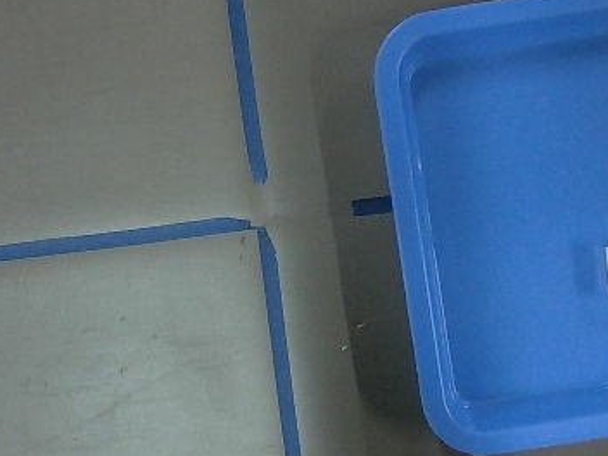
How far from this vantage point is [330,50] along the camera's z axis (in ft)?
1.641

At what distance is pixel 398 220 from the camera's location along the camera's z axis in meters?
0.472

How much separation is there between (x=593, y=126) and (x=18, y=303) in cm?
37.9

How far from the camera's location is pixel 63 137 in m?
0.501

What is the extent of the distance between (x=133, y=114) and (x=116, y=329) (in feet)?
0.445

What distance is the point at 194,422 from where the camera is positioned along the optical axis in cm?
51.1

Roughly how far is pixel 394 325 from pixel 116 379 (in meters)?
0.181

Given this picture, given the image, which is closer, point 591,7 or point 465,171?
point 591,7

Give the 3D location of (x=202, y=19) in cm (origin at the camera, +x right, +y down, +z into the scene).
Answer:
(-6.3, -12.9, 49.8)

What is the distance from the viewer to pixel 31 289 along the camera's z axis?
0.506m

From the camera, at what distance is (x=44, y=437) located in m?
0.510

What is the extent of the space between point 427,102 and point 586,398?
21.1 centimetres

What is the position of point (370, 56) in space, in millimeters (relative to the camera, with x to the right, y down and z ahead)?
(41, -107, 501)

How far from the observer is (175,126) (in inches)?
19.75

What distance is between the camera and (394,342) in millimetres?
510

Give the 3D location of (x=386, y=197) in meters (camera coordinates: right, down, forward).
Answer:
(0.052, -0.019, 0.504)

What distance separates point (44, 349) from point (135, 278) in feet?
0.244

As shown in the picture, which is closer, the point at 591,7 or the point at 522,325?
the point at 591,7

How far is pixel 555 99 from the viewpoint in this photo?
50.3 centimetres

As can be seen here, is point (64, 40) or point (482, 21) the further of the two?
point (64, 40)

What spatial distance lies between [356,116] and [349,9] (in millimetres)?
66
